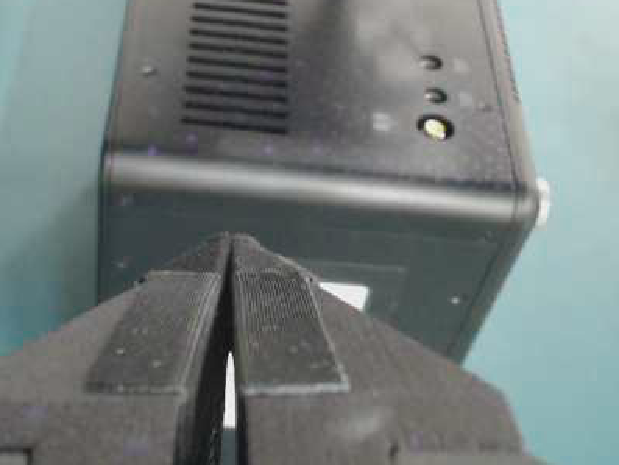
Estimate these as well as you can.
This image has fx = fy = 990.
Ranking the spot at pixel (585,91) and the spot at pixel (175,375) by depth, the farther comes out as the spot at pixel (585,91).
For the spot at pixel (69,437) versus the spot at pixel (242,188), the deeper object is the spot at pixel (242,188).
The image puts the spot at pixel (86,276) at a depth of 17.8 in.
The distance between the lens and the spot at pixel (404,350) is 4.0 in.
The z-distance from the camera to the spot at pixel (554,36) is 25.5 in.
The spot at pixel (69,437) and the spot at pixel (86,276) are 14.9 in apart.
